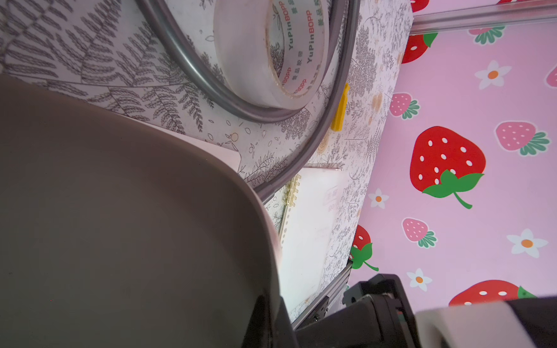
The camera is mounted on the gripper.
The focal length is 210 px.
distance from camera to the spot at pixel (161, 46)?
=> About 5.4 inches.
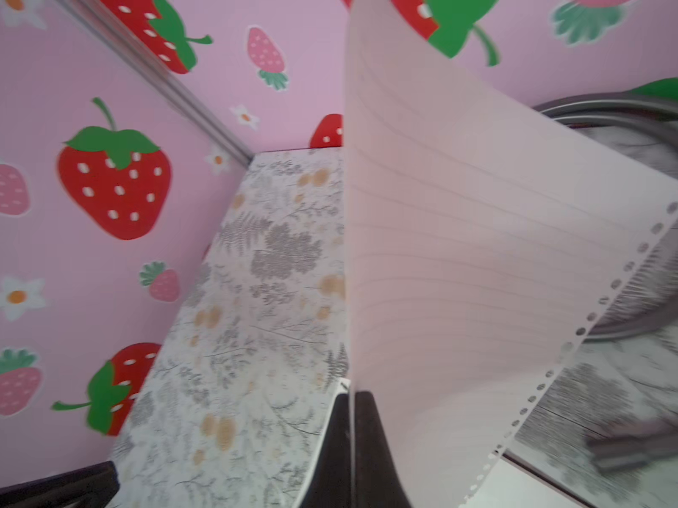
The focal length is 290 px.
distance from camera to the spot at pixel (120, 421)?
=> About 23.5 inches.
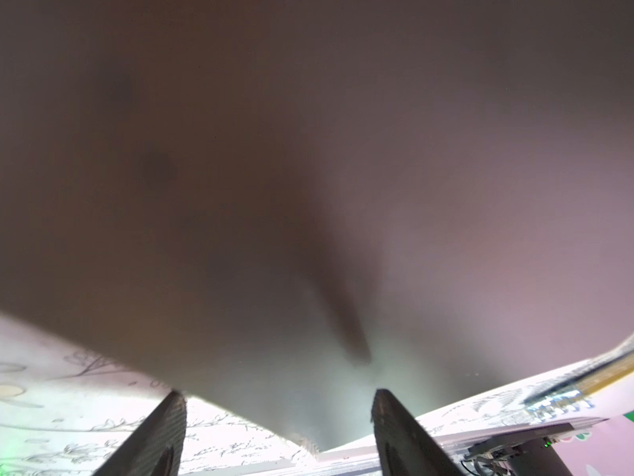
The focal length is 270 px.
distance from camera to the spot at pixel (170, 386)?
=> About 3.1 inches.
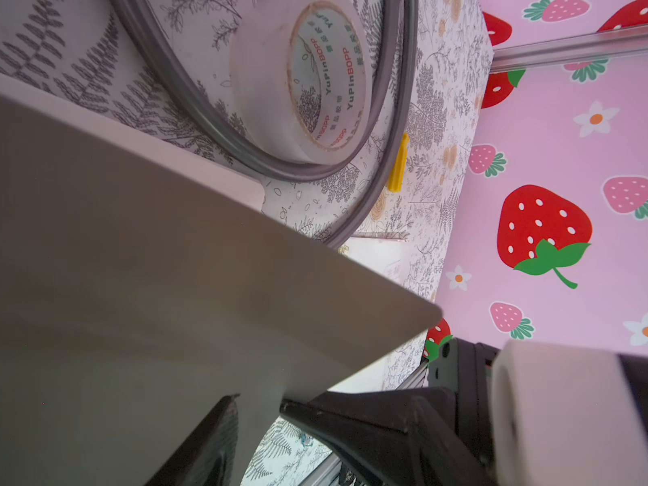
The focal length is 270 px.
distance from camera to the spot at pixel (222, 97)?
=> About 7.0 inches.
